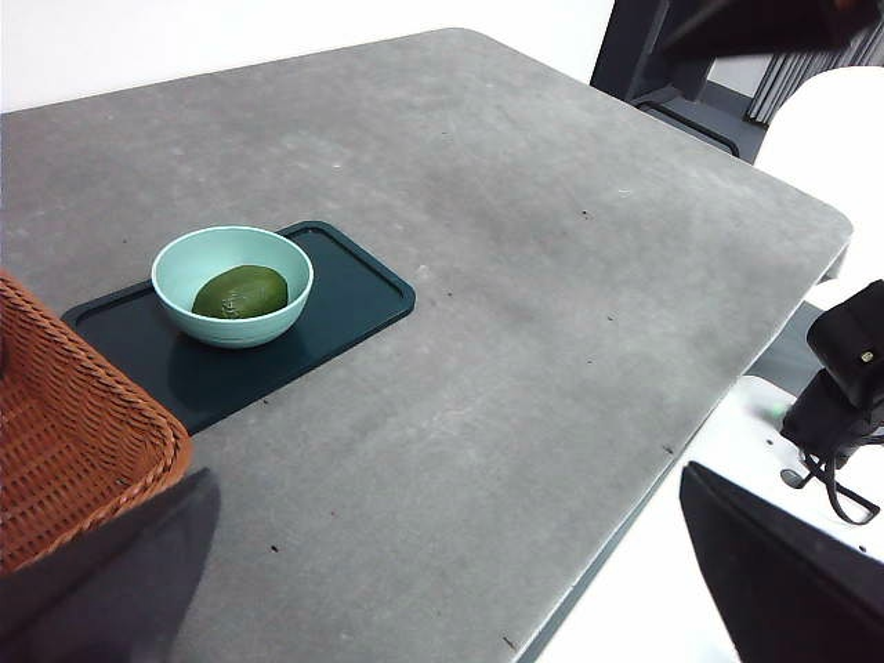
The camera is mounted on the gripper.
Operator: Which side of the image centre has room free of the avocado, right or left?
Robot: Right
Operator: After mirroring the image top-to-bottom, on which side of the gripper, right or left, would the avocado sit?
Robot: Left
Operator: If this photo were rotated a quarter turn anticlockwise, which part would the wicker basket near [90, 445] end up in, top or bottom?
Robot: Bottom
